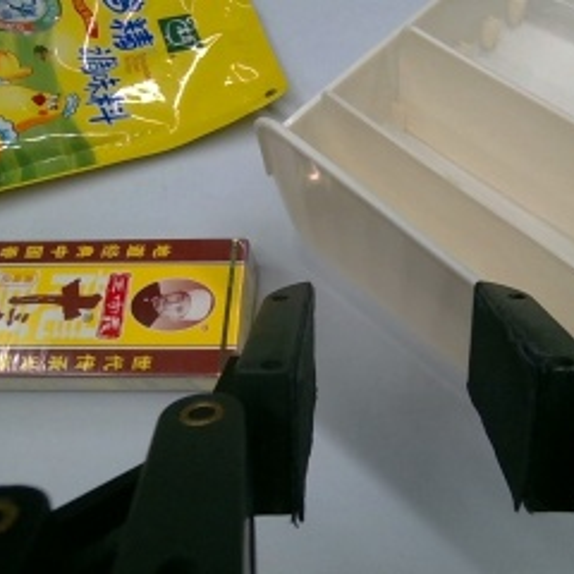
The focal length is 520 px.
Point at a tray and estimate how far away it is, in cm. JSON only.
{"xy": [513, 180], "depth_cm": 23.3}
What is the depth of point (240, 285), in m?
0.21
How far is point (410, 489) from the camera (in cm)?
19.6
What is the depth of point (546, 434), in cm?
7.3
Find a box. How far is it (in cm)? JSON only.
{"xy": [84, 314], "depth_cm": 20.2}
